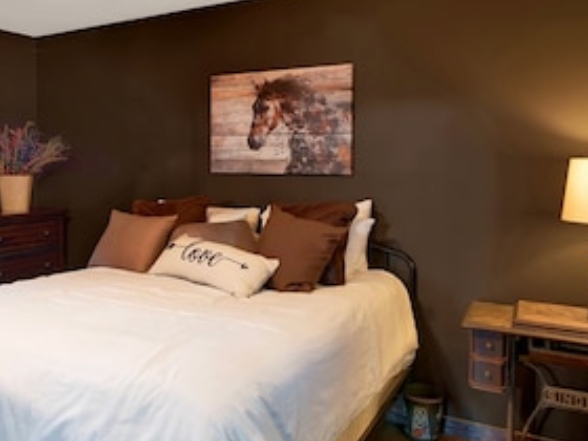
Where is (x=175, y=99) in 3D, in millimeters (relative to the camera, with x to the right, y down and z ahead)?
(-869, -871, 3883)

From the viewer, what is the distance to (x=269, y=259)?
2.83 metres

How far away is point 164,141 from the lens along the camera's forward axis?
3937 millimetres

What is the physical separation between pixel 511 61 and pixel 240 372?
88.8 inches

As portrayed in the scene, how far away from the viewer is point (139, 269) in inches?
119

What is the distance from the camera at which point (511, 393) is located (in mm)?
2658

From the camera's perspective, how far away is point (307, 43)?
11.3 ft

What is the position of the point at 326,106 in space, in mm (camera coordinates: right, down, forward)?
(166, -701, 3426)

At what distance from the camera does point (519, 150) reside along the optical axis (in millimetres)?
3059

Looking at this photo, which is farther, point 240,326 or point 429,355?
point 429,355

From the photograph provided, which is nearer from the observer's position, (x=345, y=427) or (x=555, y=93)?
(x=345, y=427)

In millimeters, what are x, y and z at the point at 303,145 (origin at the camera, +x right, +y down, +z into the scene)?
(28, -471, 3496)

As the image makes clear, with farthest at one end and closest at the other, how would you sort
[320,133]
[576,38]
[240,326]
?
1. [320,133]
2. [576,38]
3. [240,326]

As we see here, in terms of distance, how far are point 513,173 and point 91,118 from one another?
2968 millimetres

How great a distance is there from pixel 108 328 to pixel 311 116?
6.58 feet

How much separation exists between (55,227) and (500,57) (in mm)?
3169

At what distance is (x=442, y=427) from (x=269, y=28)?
2.50m

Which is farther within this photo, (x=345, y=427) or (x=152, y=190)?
(x=152, y=190)

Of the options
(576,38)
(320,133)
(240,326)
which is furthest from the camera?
(320,133)

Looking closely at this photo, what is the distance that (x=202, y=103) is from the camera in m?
3.78

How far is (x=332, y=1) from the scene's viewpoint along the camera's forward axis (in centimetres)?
337

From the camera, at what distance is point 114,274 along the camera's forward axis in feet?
9.54

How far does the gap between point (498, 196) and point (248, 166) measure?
4.76 ft
